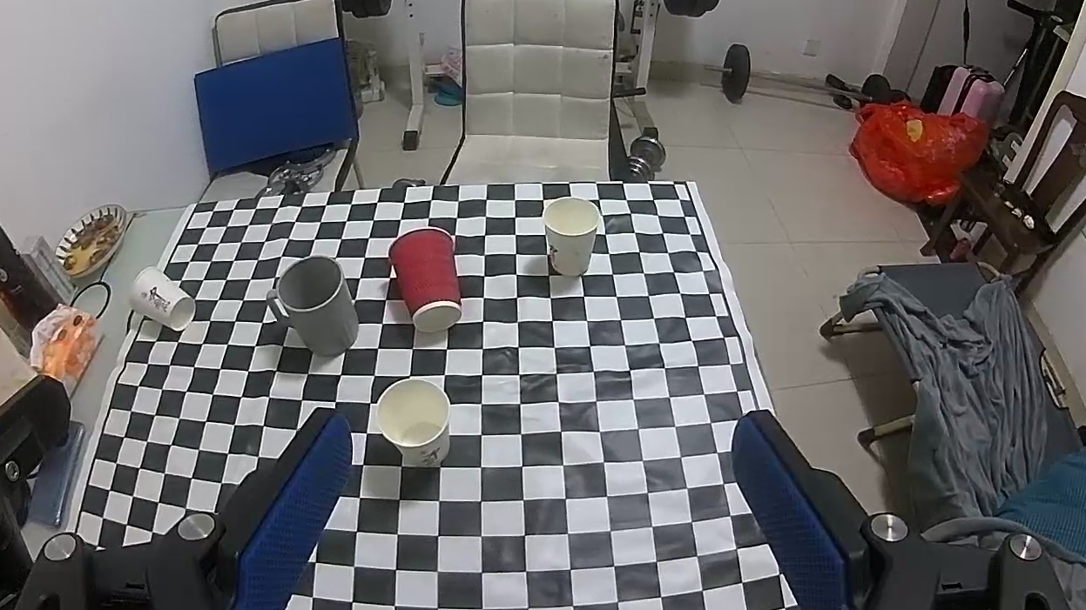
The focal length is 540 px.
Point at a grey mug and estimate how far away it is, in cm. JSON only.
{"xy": [300, 297], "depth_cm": 62.1}
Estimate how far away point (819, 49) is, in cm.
252.8
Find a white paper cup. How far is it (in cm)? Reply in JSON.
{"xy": [411, 411], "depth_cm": 51.9}
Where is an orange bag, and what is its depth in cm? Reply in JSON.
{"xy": [914, 156], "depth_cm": 185.4}
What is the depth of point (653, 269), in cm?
75.4
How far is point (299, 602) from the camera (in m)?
0.434
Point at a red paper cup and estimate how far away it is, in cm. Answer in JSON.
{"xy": [421, 258], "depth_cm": 65.4}
